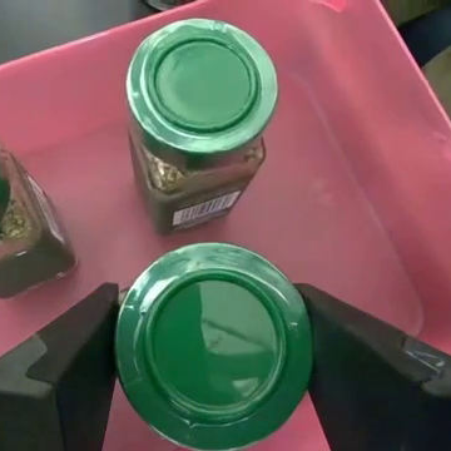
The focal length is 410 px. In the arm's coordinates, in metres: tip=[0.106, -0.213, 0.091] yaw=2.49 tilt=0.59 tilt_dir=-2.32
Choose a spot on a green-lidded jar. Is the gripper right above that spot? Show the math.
Green-lidded jar: at (212, 341)
Going straight down, the gripper lands at: (208, 300)
Offset right in the image: about -0.001 m
Offset up in the image: about -0.010 m
Image right, in the arm's axes = (cos(yaw), sin(yaw)) = (cos(2.49), sin(2.49)) = (-0.795, 0.606)
Image up, in the arm's axes = (-sin(yaw), cos(yaw)) = (-0.606, -0.795)
Move = offset right * image right + offset up * image up = -0.001 * (-0.795, 0.606) + (-0.010) * (-0.606, -0.795) = (0.007, 0.007) m
Target = tip + move = (0.106, -0.213) + (0.007, 0.007) = (0.113, -0.206) m
Distance to move = sqrt(0.007^2 + 0.007^2) = 0.010 m
Lined up (within 0.02 m)? 0.010 < 0.02, so yes
